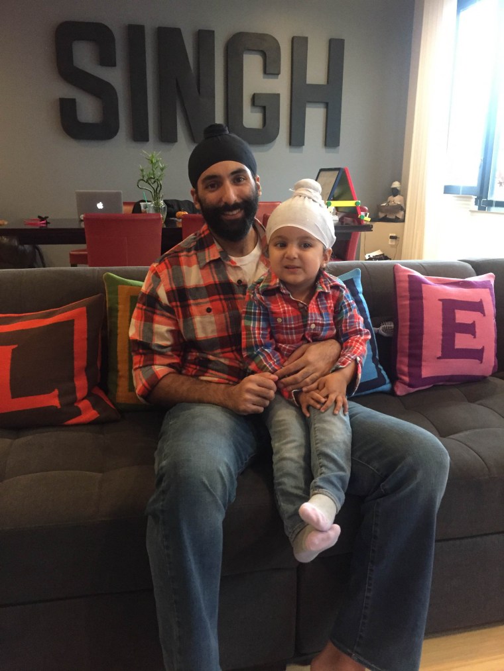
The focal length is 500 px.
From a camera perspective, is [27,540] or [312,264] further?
[312,264]

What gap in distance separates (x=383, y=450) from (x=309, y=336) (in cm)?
38

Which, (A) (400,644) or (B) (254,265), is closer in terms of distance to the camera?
(A) (400,644)

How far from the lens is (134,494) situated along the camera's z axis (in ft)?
3.67

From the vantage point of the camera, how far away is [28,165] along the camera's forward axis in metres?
4.31

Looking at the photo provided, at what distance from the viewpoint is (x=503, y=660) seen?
1266 millimetres

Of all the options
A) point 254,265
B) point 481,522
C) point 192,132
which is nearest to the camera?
point 481,522

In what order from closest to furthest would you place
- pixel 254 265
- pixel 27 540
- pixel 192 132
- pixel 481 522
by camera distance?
pixel 27 540 → pixel 481 522 → pixel 254 265 → pixel 192 132

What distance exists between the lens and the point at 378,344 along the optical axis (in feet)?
5.84

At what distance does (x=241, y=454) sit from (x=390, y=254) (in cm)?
415

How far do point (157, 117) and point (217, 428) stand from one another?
3.94 meters

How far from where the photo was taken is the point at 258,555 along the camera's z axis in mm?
1122

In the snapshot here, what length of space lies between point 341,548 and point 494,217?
11.5 ft

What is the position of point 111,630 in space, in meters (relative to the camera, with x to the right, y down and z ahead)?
(-0.32, 0.66, 1.12)

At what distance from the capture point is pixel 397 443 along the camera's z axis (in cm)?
113

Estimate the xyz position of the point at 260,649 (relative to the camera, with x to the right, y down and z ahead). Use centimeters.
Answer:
(2, 75, 118)

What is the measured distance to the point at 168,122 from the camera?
4363mm

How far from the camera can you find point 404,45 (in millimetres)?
4688

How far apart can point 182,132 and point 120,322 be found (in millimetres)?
3404

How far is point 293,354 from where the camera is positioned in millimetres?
1354

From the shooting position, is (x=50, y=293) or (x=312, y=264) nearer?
(x=312, y=264)

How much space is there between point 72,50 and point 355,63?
2.51 m

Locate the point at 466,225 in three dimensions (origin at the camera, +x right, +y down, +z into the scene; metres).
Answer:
(1.85, -0.95, 4.27)
